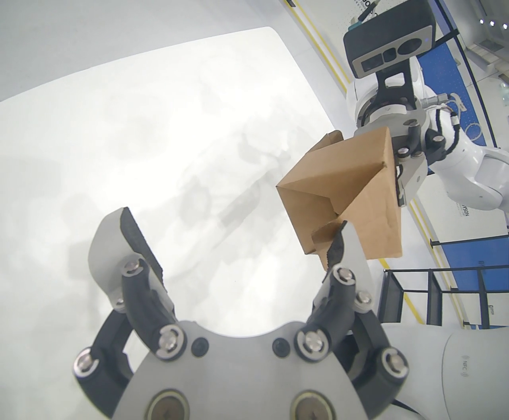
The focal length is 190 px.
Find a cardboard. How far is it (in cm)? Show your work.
Pixel: (342, 179)
Edge pixels: (284, 206), (395, 190)
Size in pixels = √((395 − 284)² + (206 − 190)²) = 112 px
Actual size ≈ 8.2 cm
Distance from the camera = focal length × actual size ÷ size in pixels = 190 × 8.2 ÷ 112 = 13.9 cm
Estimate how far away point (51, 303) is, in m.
0.16
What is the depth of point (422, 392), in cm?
31.1
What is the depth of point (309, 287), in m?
0.38
